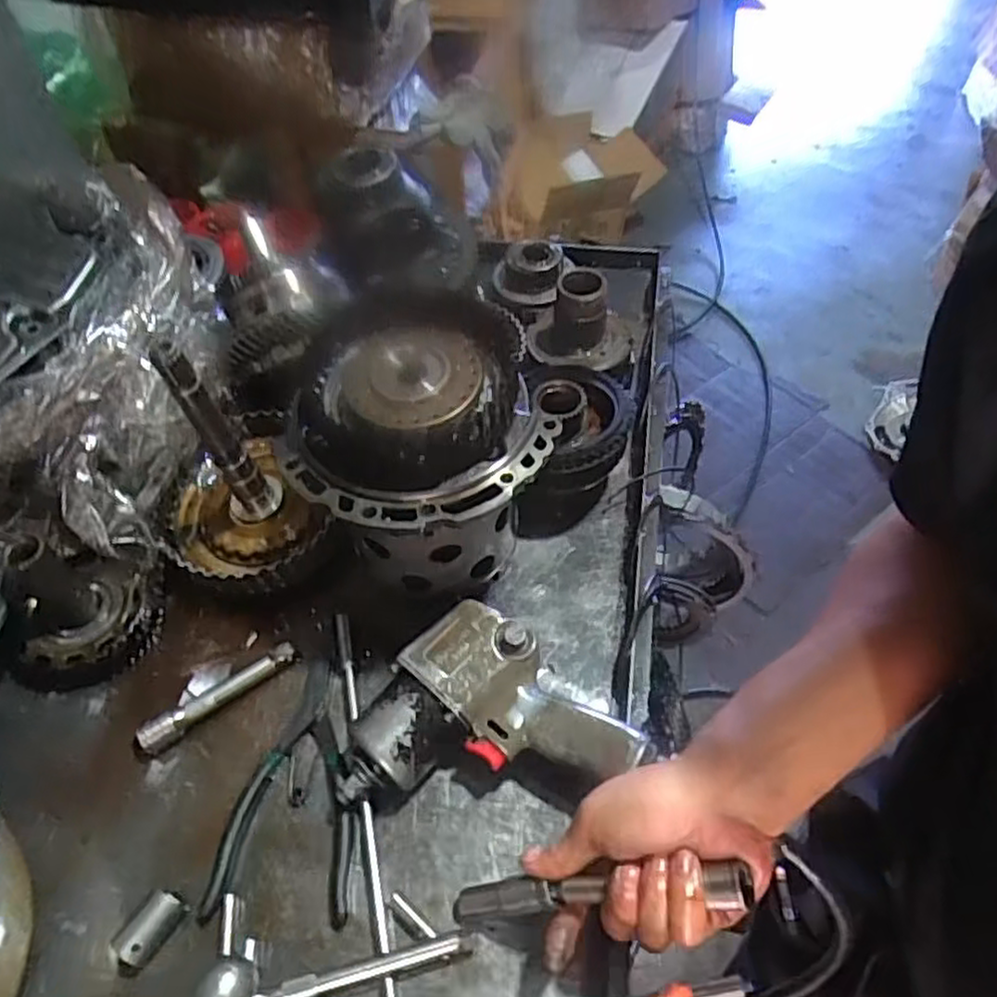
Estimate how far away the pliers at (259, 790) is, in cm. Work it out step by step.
Edge pixels: (332, 668), (197, 914)
Real size across the view ≈ 20.1 cm
Size in the image = √((332 - 197)² + (914 - 668)²) = 281 px
Focal length ≈ 730 px
Distance = focal length × real size / size in the image = 730 × 20.1 / 281 = 52.2 cm
